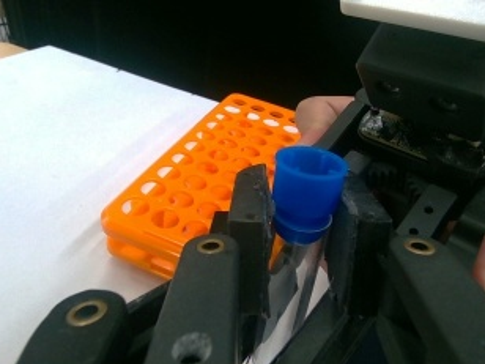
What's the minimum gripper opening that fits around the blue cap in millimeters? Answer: The real-world width of the blue cap is close to 17 mm.
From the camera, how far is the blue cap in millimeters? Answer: By my estimate, the blue cap is 87 mm from the camera.
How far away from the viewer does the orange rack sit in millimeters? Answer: The distance from the camera to the orange rack comes out to 231 mm.
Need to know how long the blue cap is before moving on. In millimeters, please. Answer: The maximum extent of the blue cap is roughly 27 mm.
